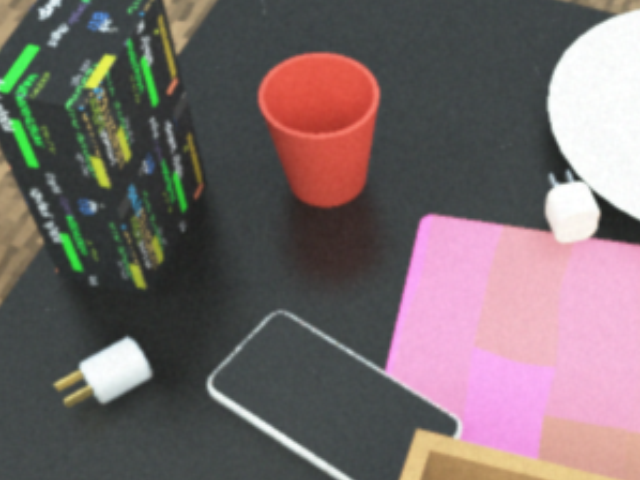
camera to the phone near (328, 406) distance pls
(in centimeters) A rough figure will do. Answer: 65
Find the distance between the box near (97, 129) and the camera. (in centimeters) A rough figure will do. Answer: 60
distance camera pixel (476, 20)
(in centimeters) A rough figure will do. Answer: 87
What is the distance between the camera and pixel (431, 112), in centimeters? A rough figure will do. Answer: 81
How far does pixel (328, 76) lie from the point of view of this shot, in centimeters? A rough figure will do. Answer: 74
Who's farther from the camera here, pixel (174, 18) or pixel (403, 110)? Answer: pixel (174, 18)
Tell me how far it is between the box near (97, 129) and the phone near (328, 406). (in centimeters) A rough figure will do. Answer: 21
